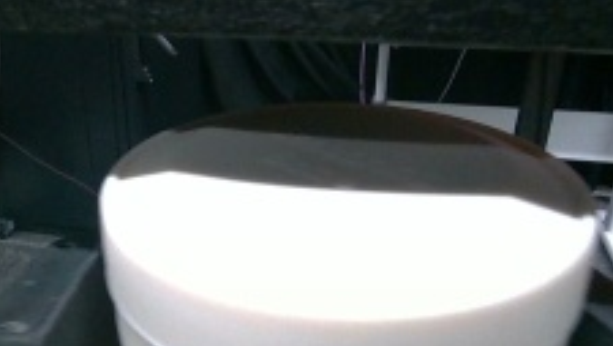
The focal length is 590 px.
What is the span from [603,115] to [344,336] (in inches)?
78.60

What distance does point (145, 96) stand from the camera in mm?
1749

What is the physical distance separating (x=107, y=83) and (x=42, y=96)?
189mm

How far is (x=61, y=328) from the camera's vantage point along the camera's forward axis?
0.070 metres

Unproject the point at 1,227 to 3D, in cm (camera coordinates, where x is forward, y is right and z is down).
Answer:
(186.9, -101.5, 17.8)

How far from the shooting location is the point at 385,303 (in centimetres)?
5.7

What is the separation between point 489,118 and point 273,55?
692 mm

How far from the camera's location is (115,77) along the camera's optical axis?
1644 millimetres

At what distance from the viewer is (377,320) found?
0.186 feet

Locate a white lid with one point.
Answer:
[344, 295]

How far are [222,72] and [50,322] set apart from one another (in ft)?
5.903

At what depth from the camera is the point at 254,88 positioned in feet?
6.294

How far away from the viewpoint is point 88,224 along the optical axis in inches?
72.73

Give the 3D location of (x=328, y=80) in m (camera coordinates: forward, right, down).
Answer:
(1.911, 0.062, -0.288)

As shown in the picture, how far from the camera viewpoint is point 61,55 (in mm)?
1593
